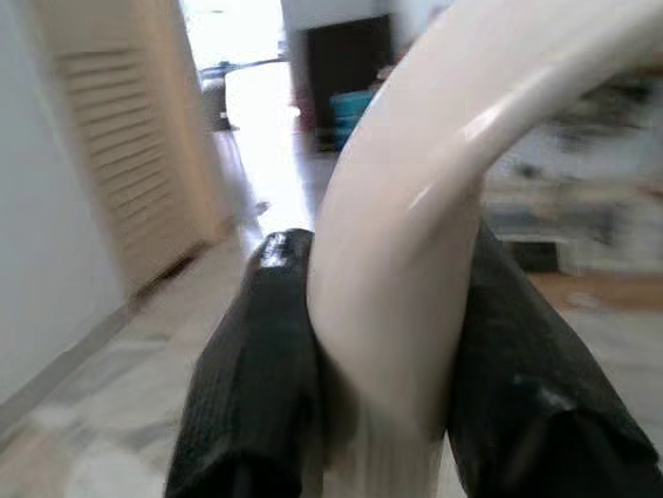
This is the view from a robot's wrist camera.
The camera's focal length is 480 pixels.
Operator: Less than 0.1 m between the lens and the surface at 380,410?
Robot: yes
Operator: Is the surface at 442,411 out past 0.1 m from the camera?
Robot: no
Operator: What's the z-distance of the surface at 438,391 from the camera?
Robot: The camera sees the surface at 438,391 at a depth of 0.065 m.
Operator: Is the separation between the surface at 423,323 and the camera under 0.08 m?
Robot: yes
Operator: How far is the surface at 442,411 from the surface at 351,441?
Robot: The distance separating the surface at 442,411 and the surface at 351,441 is roughly 0.014 m.
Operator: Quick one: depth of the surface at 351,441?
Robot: The camera is separated from the surface at 351,441 by 0.068 m.
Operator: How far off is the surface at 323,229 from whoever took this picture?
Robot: The depth at the surface at 323,229 is 0.060 m.
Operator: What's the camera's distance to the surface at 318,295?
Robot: The depth of the surface at 318,295 is 0.060 m.
